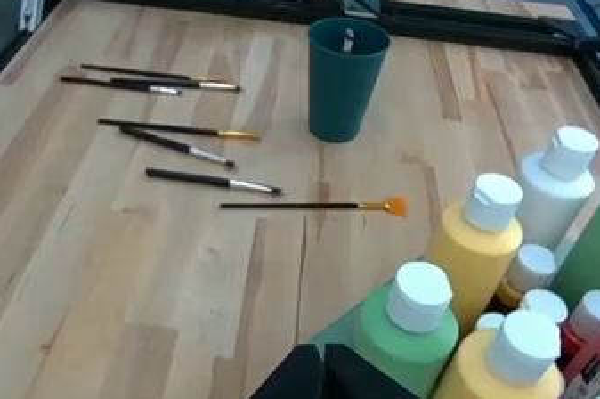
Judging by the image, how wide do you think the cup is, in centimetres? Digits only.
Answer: 6.8
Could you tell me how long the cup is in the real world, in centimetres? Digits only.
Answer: 12.1
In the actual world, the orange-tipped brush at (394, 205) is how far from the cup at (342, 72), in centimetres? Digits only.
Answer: 14.1
